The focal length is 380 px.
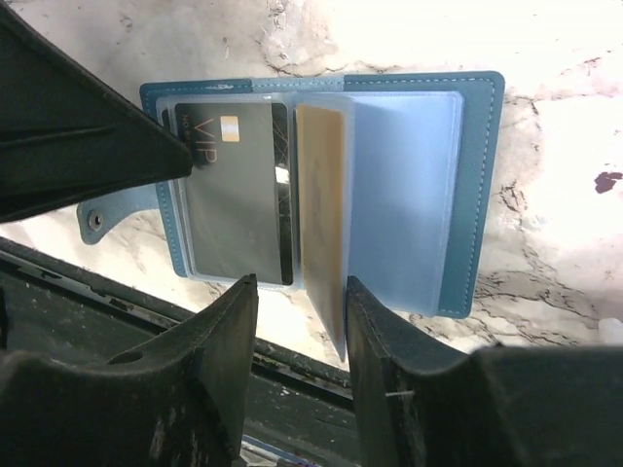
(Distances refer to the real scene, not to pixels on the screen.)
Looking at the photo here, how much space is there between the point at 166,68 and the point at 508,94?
0.148 metres

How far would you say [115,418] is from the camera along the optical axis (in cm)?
5.1

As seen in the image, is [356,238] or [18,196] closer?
[18,196]

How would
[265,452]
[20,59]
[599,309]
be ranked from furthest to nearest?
[265,452], [599,309], [20,59]

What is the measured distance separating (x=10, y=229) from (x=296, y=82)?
22.1cm

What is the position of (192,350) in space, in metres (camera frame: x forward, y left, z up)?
(0.079, 0.025, -0.024)

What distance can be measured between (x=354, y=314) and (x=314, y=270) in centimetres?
5.9

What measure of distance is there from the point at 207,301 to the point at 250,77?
0.129m

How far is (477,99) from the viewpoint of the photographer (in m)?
0.136

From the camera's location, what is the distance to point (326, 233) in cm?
14.4

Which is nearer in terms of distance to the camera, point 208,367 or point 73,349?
point 208,367

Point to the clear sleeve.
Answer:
(404, 195)

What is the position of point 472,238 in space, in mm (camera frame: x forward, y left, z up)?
(155, -64, -1)

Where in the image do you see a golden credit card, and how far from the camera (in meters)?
(322, 204), 0.143 meters

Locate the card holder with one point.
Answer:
(476, 195)

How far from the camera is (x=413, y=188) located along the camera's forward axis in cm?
15.1

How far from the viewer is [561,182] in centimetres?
15.1

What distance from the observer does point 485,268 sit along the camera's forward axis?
17.3 cm

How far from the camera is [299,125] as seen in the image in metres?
0.159

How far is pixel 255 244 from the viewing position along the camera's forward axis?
186mm
